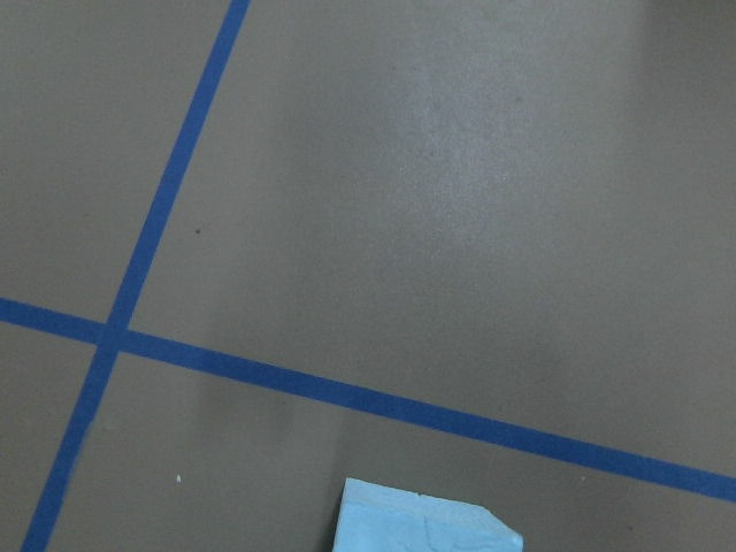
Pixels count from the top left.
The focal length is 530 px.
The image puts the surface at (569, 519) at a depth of 229mm.
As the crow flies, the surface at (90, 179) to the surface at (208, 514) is 171mm.
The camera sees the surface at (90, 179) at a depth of 266mm.
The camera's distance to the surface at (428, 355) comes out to 246mm.
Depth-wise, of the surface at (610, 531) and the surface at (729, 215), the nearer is the surface at (610, 531).
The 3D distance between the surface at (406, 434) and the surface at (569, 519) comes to 79mm.
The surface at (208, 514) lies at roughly 227mm from the camera.
